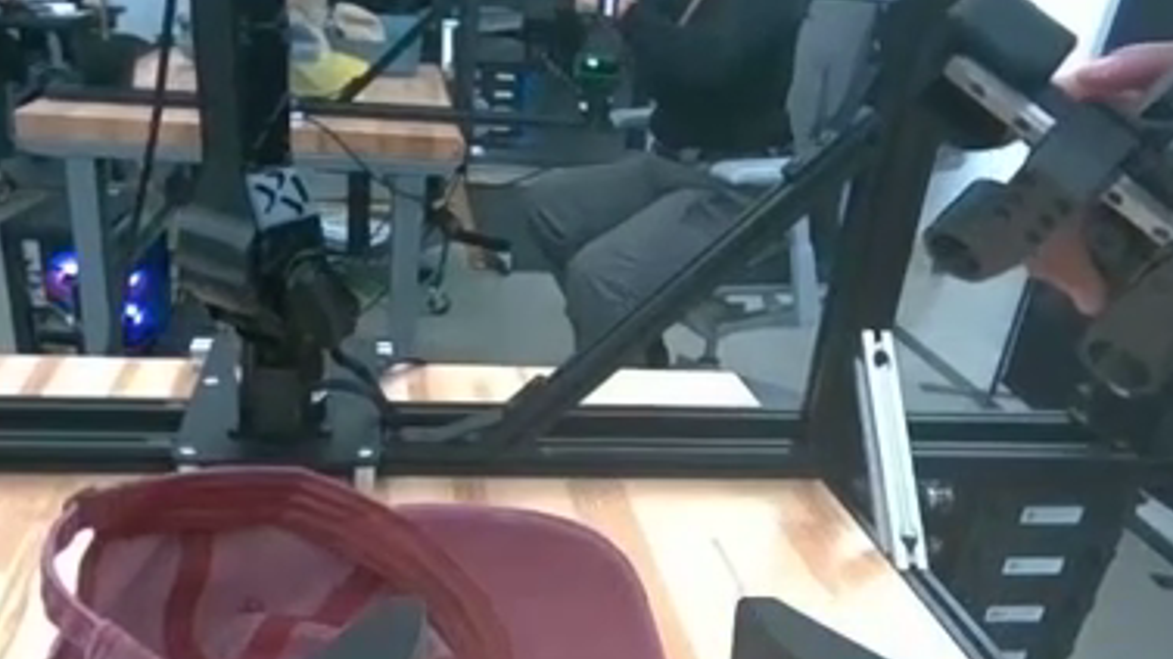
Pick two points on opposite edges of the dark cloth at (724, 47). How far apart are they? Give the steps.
Real size: about 40.9 cm
Endpoints: (619, 28), (790, 60)
Size in the image = sqrt((790 - 619)^2 + (60 - 28)^2) = 174 px
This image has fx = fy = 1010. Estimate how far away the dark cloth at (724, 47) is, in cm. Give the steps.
Depth = focal length * real size / size in the image = 1010 * 40.9 / 174 = 237.4 cm
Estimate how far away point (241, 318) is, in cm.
58.9
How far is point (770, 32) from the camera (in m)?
2.219
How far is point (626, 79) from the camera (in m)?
2.491
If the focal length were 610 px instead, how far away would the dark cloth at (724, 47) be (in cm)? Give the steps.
Depth = focal length * real size / size in the image = 610 * 40.9 / 174 = 143.4 cm
